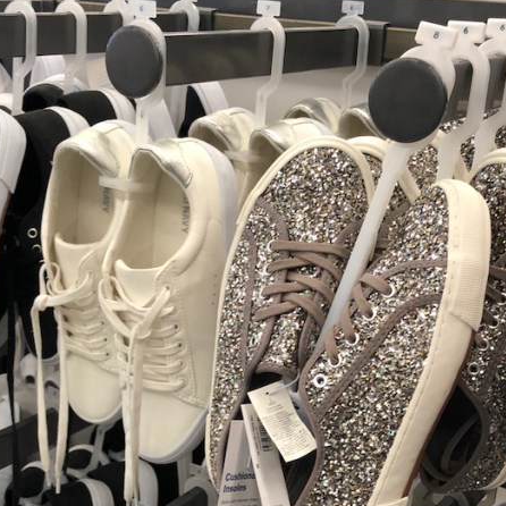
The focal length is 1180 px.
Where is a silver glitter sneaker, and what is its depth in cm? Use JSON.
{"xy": [386, 379], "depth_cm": 72.1}
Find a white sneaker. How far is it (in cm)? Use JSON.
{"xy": [81, 276], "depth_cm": 88.5}
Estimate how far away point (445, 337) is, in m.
0.706
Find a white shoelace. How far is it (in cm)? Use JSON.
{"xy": [141, 361], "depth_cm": 85.2}
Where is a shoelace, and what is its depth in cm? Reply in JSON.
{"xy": [68, 340], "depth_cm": 91.7}
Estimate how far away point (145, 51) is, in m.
0.779
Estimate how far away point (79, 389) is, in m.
0.926
